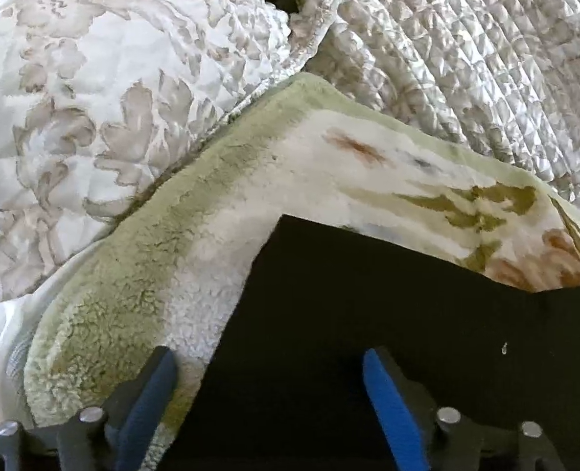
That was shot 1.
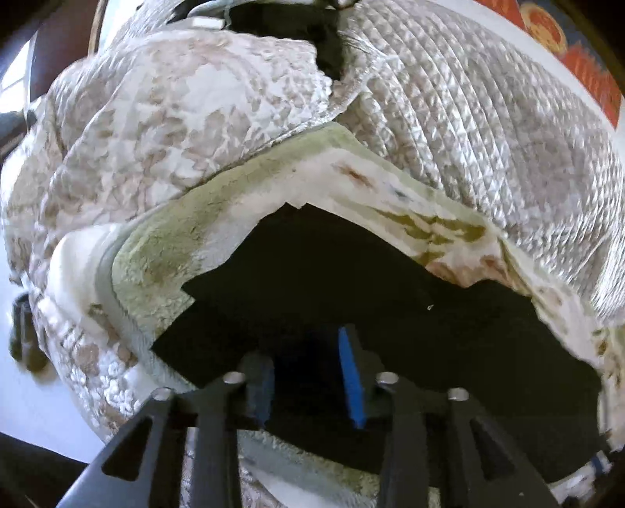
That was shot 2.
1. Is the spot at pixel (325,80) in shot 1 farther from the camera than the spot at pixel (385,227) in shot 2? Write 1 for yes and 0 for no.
1
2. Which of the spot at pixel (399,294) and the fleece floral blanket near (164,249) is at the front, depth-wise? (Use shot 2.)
the fleece floral blanket near (164,249)
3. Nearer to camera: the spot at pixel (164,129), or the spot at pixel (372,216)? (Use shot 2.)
the spot at pixel (164,129)
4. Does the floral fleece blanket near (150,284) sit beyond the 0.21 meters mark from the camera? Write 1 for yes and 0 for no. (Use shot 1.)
0
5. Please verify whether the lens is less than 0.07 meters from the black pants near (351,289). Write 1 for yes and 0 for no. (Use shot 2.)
0
